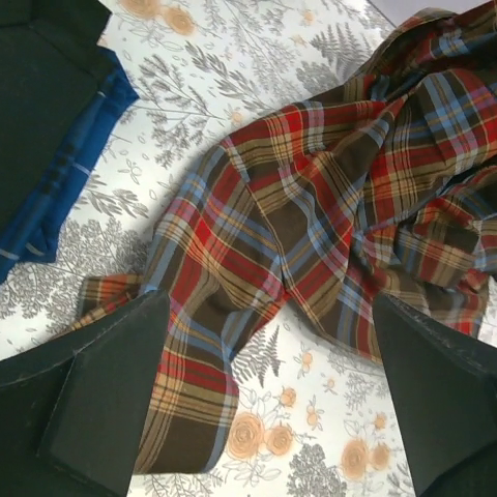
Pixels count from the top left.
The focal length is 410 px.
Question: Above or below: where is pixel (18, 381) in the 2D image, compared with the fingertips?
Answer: below

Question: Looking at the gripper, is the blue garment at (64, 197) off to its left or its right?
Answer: left

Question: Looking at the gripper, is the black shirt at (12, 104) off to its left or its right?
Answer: left

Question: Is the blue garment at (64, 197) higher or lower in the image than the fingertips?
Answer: higher

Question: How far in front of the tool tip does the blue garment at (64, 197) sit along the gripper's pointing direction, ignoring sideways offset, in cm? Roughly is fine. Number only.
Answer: 12

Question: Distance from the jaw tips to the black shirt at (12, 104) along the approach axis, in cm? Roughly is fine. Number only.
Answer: 14

